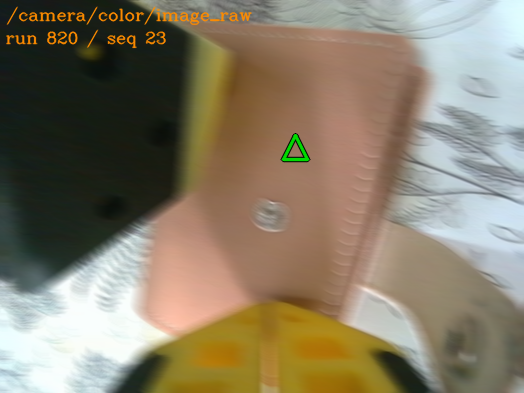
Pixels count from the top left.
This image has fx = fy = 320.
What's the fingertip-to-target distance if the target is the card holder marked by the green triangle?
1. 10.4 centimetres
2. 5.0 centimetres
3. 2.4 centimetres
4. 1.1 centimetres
2
